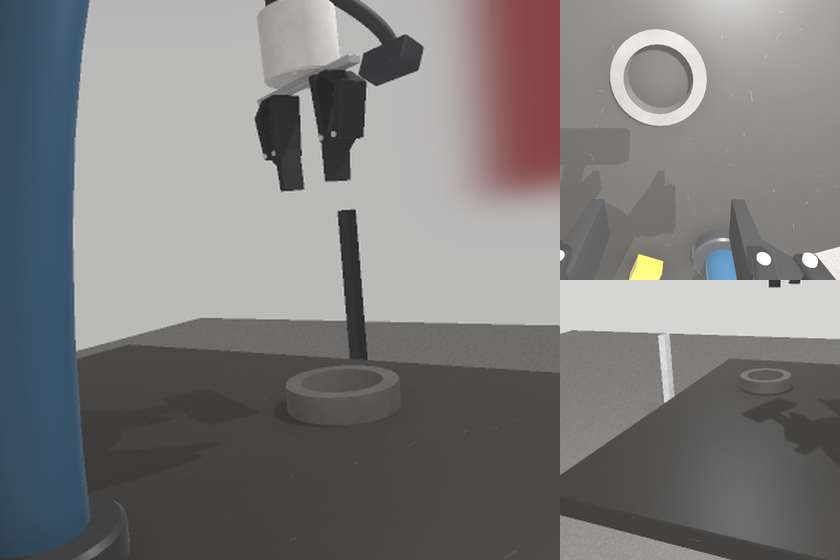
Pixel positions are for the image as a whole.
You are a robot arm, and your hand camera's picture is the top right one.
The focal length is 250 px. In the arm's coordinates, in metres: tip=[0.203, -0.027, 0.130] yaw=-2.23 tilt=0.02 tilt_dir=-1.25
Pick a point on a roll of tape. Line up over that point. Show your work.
Roll of tape: at (631, 98)
Going straight down, the gripper lands at: (679, 100)
Error right in the image ≈ -0.053 m
Error up in the image ≈ 0.008 m
Image right, in the arm's axes = (cos(yaw), sin(yaw)) = (cos(-2.23), sin(-2.23)) = (-0.612, -0.790)
Image up, in the arm's axes = (-sin(yaw), cos(yaw)) = (0.790, -0.612)
Move = error right · image right + error up · image up = -0.053 · (-0.612, -0.790) + 0.008 · (0.790, -0.612) = (0.039, 0.037) m
Target = tip + move = (0.203, -0.027) + (0.039, 0.037) = (0.242, 0.010) m
Length of the move = √(0.039² + 0.037²) = 0.054 m
Lined up to begin with (within 0.02 m)? 0.054 ≥ 0.02, so no
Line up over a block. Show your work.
Block: at (645, 273)
Going straight down, the gripper lands at: (679, 100)
Error right in the image ≈ -0.057 m
Error up in the image ≈ -0.271 m
Image right, in the arm's axes = (cos(yaw), sin(yaw)) = (cos(-2.23), sin(-2.23)) = (-0.612, -0.790)
Image up, in the arm's axes = (-sin(yaw), cos(yaw)) = (0.790, -0.612)
Move = error right · image right + error up · image up = -0.057 · (-0.612, -0.790) + (-0.271) · (0.790, -0.612) = (-0.179, 0.211) m
Target = tip + move = (0.203, -0.027) + (-0.179, 0.211) = (0.024, 0.184) m
Length of the move = √((-0.179)² + 0.211²) = 0.277 m
Lined up to begin with (within 0.02 m)? 0.277 ≥ 0.02, so no
